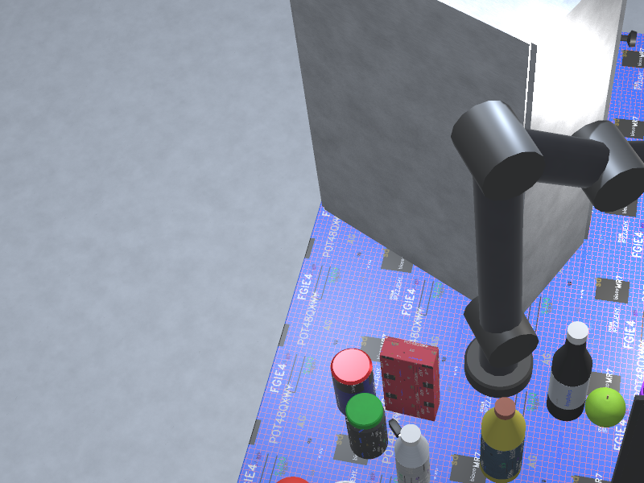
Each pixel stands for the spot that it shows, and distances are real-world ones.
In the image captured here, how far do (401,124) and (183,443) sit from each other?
124.0 cm

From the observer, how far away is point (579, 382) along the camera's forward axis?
1.669 metres

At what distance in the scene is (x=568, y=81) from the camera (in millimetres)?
1508

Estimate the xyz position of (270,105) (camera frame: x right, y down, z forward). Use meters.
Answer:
(-0.153, -0.400, 3.257)

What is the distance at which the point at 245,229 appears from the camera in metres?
2.996

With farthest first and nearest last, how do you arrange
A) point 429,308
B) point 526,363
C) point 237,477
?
1. point 237,477
2. point 429,308
3. point 526,363

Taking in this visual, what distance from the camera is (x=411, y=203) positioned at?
183.1 cm

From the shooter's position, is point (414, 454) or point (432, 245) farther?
point (432, 245)

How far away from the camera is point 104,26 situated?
11.584 feet

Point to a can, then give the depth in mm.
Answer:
(351,376), 1717 mm

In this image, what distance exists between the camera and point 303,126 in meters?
3.195

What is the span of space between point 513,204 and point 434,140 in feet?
0.870

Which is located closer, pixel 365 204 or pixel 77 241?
pixel 365 204

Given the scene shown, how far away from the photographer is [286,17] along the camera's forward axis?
347.5cm

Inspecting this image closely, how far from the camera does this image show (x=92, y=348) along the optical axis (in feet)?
9.240

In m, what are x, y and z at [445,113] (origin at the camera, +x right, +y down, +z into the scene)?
(0.178, -0.184, 1.587)

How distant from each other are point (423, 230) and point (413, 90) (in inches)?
13.17

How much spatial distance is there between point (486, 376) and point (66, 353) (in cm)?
137.8
